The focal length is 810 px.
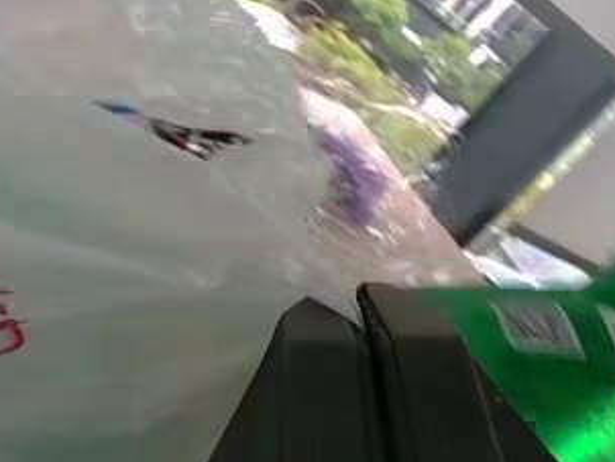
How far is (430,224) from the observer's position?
0.839 meters

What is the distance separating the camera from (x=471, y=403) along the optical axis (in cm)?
7.1

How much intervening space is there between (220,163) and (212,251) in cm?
3.4

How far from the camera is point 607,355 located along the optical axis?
0.121 m

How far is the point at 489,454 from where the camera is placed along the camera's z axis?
0.066 m

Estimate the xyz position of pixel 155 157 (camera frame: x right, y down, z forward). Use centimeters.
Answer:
(-2.2, -1.0, 11.6)

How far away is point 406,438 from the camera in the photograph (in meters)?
0.067

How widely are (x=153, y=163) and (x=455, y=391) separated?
6.1cm

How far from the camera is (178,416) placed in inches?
3.75

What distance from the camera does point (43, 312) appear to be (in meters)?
0.103

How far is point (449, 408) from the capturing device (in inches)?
2.76

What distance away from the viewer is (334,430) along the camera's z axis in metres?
0.067

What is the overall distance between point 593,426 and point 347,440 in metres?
0.063

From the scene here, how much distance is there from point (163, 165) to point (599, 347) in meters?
0.069

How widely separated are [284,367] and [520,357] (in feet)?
0.168

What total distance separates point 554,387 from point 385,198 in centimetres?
69.5

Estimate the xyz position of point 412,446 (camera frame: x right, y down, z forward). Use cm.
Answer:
(0.9, 1.8, 6.6)

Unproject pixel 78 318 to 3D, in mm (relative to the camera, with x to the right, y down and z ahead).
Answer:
(-30, 11, 103)
